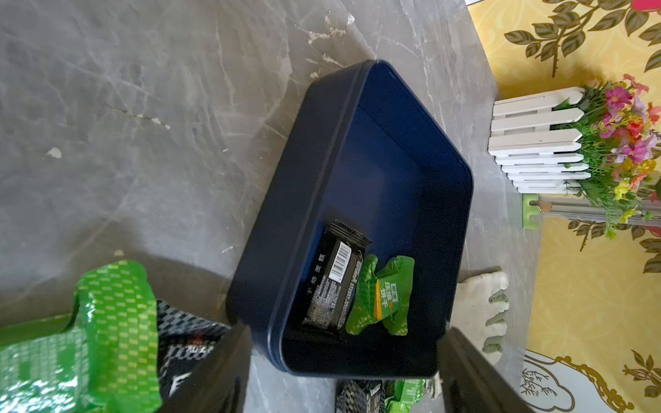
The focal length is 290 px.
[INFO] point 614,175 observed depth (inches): 16.4
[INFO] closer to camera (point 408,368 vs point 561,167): point 408,368
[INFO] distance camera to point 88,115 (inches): 5.2
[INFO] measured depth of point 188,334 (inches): 6.3
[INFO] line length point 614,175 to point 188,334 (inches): 22.8
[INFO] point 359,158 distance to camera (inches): 10.0
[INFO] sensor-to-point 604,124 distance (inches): 14.2
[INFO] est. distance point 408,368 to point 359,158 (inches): 6.7
